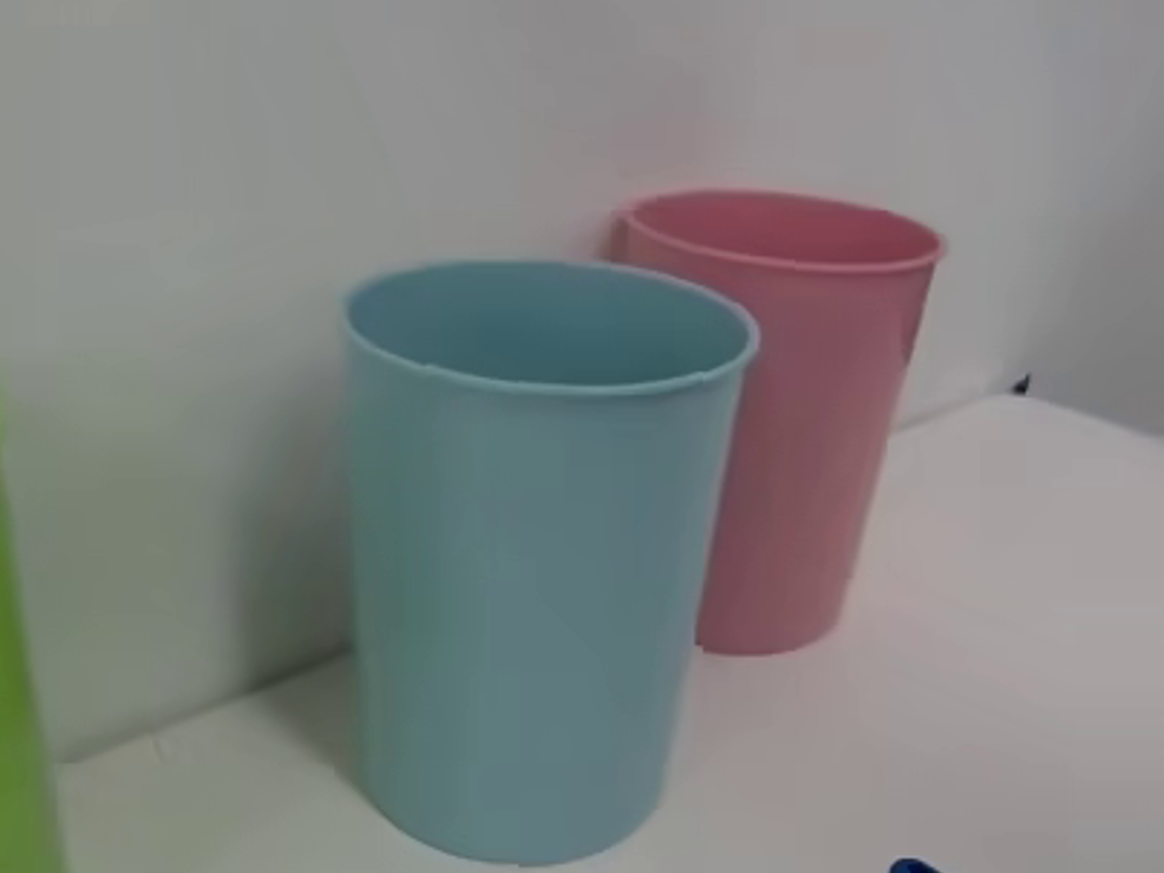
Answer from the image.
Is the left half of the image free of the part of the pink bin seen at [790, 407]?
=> Yes
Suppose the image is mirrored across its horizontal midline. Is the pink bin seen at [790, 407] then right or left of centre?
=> Right
